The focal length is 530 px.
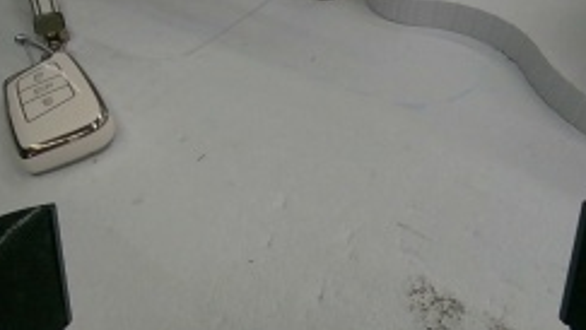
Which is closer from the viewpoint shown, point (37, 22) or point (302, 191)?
point (302, 191)

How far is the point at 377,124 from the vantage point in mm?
235

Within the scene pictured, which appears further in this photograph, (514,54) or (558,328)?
(514,54)

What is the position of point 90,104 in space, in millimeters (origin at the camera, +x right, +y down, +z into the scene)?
(-84, -25, 214)

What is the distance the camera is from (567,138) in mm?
230

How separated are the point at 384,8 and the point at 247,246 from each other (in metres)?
0.176

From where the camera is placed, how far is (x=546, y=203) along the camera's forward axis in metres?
0.202

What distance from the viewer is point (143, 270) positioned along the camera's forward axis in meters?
0.176

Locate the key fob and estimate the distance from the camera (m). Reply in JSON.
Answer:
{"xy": [54, 104], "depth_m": 0.214}

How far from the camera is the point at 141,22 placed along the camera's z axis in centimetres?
29.7

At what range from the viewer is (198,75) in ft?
0.853

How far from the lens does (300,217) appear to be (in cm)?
19.5

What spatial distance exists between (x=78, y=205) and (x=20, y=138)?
38 millimetres

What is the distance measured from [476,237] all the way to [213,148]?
0.109 metres

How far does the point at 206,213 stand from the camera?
19.5 cm

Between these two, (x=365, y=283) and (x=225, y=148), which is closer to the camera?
(x=365, y=283)

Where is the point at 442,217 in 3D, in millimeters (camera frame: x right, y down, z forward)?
(54, 20, 196)

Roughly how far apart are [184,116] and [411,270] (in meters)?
0.121
